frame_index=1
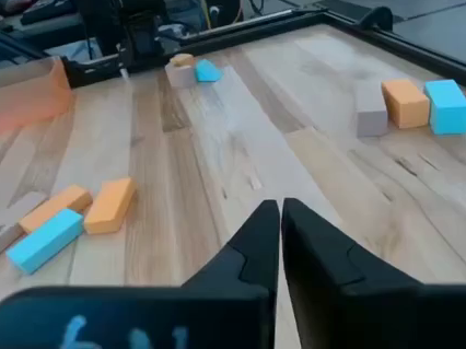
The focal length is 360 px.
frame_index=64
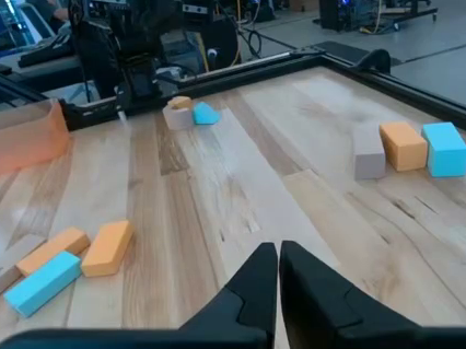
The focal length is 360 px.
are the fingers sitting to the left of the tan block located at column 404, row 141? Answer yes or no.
yes
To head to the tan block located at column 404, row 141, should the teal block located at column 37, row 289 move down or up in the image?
up
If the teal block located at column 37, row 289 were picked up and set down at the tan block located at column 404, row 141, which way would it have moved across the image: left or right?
right
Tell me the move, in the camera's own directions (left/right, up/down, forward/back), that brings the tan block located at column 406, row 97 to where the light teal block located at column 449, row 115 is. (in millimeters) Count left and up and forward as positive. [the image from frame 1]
-31, -21, -25
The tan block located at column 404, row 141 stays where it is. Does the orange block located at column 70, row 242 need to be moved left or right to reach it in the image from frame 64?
right
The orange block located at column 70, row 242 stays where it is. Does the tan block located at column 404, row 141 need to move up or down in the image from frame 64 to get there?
down
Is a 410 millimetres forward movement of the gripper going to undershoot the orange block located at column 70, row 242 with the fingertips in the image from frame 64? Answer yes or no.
no
